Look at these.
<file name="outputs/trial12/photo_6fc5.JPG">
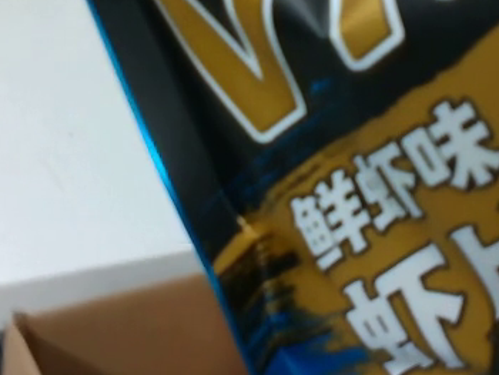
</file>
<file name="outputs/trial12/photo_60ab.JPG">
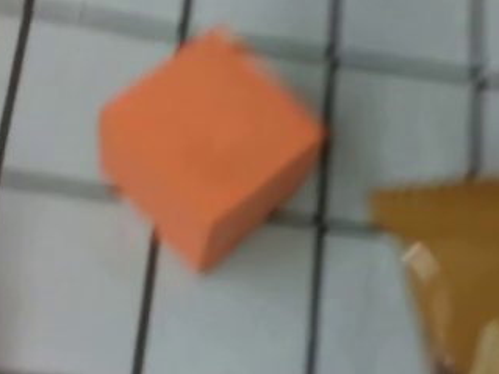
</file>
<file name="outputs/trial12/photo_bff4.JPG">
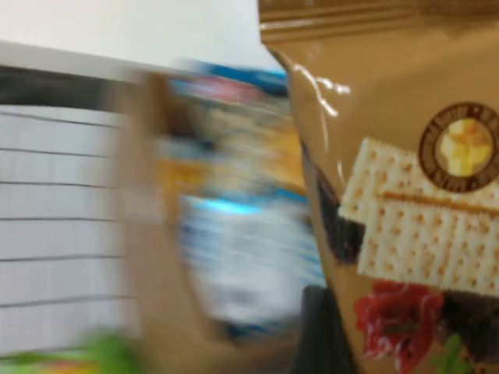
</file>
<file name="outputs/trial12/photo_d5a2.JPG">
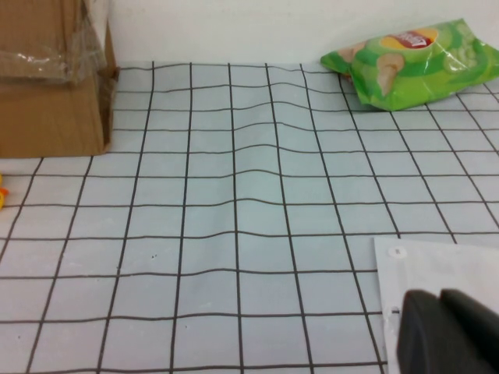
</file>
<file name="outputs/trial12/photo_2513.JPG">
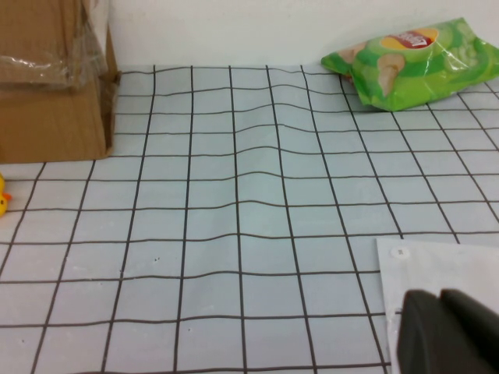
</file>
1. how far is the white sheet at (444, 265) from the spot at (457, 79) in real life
27 cm.
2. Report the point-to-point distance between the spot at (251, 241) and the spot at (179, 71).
29 cm.
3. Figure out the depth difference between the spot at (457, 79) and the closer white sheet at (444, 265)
17 cm.
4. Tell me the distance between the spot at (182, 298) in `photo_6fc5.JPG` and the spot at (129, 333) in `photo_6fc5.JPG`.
3 cm.
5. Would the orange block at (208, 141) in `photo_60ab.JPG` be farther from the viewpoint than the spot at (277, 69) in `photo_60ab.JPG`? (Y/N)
N.
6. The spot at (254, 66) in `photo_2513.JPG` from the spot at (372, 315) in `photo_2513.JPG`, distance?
38 cm.
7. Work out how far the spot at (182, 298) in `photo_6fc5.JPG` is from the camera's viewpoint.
42 cm.
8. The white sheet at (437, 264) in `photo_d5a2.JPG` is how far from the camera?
41 cm.
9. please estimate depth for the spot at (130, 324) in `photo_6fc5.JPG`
40 cm.
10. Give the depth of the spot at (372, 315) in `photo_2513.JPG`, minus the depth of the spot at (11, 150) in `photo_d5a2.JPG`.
-9 cm.
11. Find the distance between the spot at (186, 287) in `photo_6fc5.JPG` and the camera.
42 cm.
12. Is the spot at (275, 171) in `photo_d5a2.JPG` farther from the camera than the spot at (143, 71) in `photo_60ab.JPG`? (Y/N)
Y.
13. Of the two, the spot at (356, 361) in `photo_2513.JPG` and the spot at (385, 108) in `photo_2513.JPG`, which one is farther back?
The spot at (385, 108) in `photo_2513.JPG`.
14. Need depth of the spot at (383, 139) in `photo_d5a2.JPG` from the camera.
53 cm.
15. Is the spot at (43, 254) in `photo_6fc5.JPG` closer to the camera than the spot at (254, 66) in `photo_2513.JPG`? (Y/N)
Y.
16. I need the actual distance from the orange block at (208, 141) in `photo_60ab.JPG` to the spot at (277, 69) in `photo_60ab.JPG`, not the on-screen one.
5 cm.
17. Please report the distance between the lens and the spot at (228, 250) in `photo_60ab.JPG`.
22 cm.
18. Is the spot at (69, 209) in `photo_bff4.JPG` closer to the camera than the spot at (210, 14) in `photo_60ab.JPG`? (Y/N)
N.
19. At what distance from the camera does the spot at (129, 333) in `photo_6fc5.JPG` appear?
40 cm.
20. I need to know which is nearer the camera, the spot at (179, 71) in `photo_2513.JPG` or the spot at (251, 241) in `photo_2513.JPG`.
The spot at (251, 241) in `photo_2513.JPG`.
